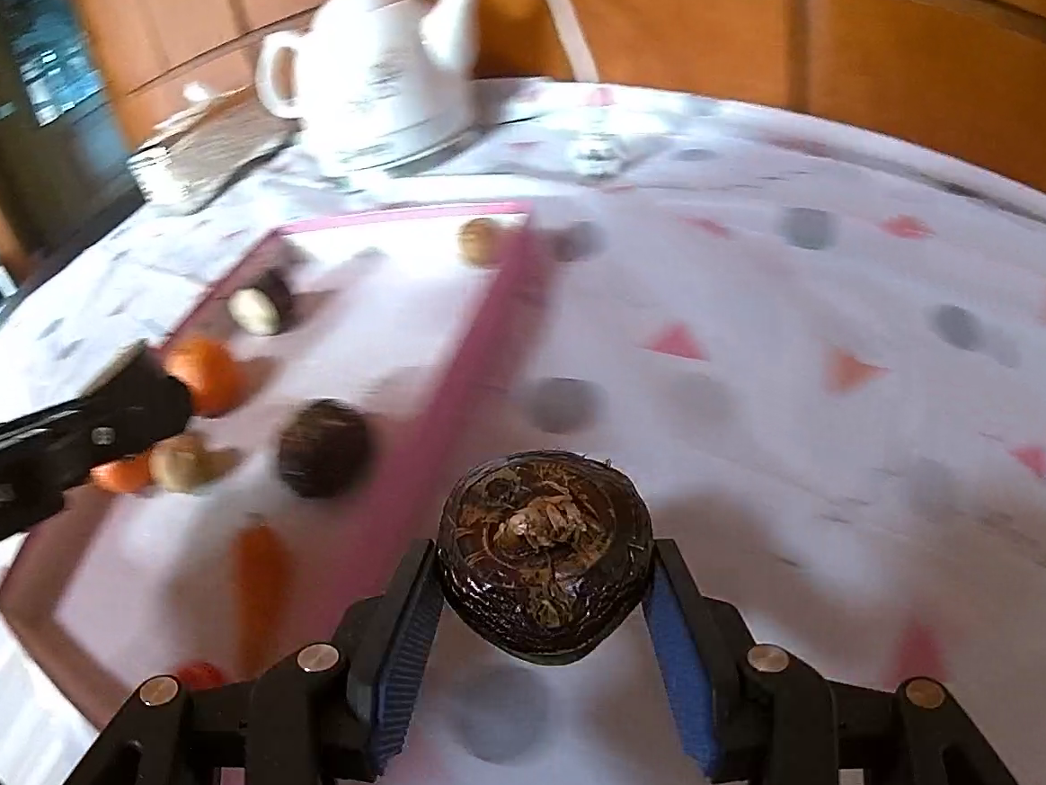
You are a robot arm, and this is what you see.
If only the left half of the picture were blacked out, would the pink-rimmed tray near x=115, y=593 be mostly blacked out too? yes
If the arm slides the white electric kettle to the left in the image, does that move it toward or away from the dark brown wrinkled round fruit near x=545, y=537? away from
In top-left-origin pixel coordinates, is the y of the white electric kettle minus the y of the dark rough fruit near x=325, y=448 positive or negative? negative
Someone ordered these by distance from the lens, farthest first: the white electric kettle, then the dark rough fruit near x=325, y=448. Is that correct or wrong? correct
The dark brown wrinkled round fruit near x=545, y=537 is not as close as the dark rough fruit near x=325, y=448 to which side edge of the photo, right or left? left
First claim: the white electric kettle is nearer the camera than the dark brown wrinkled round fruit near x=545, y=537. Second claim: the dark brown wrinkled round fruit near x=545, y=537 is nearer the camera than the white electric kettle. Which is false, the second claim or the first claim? the first claim
